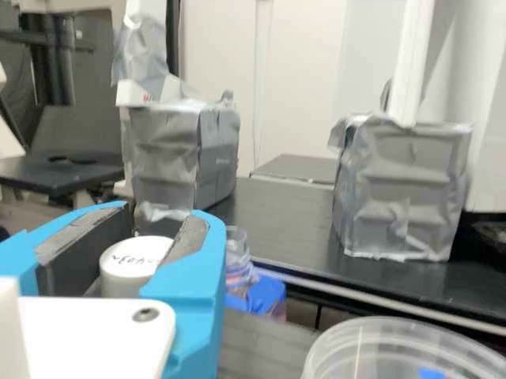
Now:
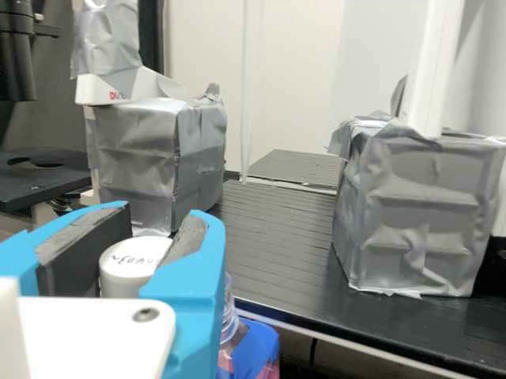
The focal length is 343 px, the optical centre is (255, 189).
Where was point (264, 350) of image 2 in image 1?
[273, 295]
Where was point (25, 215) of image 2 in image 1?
[64, 205]
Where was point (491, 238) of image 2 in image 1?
[464, 211]
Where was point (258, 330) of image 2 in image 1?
[268, 279]
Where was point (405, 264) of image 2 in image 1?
[391, 233]
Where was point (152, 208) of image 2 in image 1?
[177, 194]
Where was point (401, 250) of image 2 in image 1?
[387, 221]
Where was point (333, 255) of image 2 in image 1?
[333, 232]
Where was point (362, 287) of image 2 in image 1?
[355, 252]
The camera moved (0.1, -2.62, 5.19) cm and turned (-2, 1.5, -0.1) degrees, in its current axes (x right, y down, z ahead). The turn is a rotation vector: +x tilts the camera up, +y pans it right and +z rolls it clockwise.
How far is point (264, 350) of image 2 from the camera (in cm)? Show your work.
Match in image 1: (273, 295)
Lens distortion: small
Without the rotation = (273, 295) rotated by (2, -1.5, 0.1) degrees = (264, 282)
Parallax in y = 282 - 350 = -68 px
Pixels from centre = 282 - 189 = 93 px
Depth = (focal length · move down - pixels from centre · move ahead) / parallax = (343 · (-2.62) - 93 · 5.19) / (-68) = (-898.66 - 482.67) / (-68) = -1381.33 / (-68) = 20.3 cm
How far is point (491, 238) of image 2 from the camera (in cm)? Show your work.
Match in image 1: (464, 211)
Lens distortion: small
Without the rotation = (464, 211) rotated by (2, -1.5, 0.1) degrees = (452, 199)
Parallax in x = 452 - 491 = -39 px
Pixels from centre = 452 - 255 = 197 px
Depth = (focal length · move right - pixels from centre · move ahead) / parallax = (343 · 0.1 - 197 · 5.19) / (-39) = (34.3 - 1022.43) / (-39) = -988.13 / (-39) = 25.3 cm
